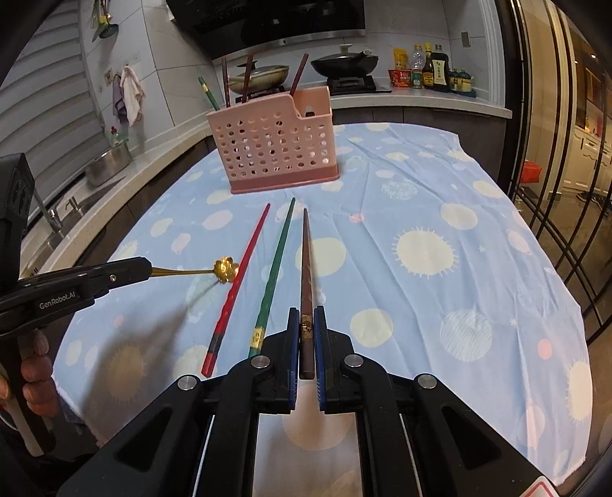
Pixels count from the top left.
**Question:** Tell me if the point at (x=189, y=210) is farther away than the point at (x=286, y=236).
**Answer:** yep

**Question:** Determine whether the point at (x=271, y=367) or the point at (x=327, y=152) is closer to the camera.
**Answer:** The point at (x=271, y=367).

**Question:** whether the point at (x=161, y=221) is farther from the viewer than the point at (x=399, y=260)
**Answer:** yep

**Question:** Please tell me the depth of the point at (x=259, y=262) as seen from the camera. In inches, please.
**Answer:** 9.7 inches, roughly.

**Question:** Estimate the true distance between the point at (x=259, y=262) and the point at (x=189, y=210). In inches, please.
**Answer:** Approximately 8.5 inches.

